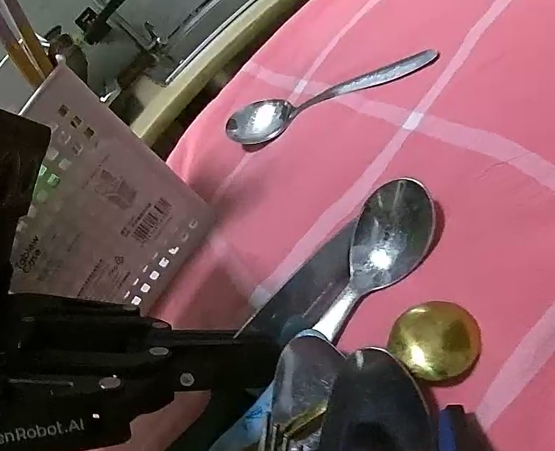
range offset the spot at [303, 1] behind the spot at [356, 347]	35.9cm
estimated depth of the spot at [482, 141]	14.2cm
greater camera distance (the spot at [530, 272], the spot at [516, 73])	the spot at [516, 73]
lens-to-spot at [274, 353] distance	15.5cm
